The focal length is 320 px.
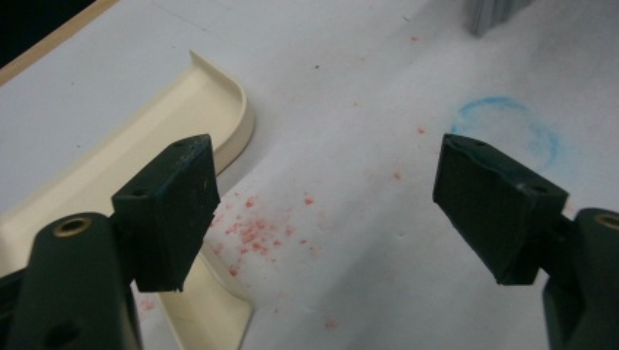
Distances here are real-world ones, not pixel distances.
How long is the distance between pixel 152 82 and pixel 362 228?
20.6 centimetres

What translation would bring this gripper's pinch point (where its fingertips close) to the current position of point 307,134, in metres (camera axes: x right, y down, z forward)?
(-0.006, -0.019, 0.076)

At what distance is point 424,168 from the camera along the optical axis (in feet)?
0.508

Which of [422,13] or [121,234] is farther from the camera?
[422,13]

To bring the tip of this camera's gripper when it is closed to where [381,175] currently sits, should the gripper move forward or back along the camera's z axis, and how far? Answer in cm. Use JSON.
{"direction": "forward", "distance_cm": 5.1}

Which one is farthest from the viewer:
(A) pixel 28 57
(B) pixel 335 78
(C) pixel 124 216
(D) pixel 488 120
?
(A) pixel 28 57

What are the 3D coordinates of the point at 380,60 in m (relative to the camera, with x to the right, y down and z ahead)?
(0.044, -0.072, 0.198)

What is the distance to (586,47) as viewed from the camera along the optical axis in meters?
0.165

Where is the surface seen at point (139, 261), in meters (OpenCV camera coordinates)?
(-0.041, 0.021, 0.076)

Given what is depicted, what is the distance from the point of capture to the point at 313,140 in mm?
180

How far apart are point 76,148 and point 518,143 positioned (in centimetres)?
28.4

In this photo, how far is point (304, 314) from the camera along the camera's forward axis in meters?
0.136

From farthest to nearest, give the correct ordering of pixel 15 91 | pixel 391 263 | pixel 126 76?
pixel 15 91, pixel 126 76, pixel 391 263

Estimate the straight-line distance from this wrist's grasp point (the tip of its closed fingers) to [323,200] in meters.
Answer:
0.055

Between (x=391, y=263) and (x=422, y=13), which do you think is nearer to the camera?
(x=391, y=263)

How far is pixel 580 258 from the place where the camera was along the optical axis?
6.3 cm

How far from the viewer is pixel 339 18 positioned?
229 mm

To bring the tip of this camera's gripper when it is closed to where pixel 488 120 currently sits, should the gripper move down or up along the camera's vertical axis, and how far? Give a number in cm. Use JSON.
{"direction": "up", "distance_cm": 2.3}

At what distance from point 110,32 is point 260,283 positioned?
0.305 m

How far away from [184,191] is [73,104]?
0.819 ft

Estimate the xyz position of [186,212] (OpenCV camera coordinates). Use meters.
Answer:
(-0.033, 0.010, 0.086)

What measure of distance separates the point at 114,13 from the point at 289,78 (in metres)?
0.246

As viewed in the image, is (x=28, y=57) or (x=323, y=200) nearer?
(x=323, y=200)

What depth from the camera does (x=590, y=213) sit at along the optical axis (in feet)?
0.234

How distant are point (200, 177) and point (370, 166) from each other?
93 mm

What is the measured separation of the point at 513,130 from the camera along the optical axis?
153mm

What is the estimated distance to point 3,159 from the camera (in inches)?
9.75
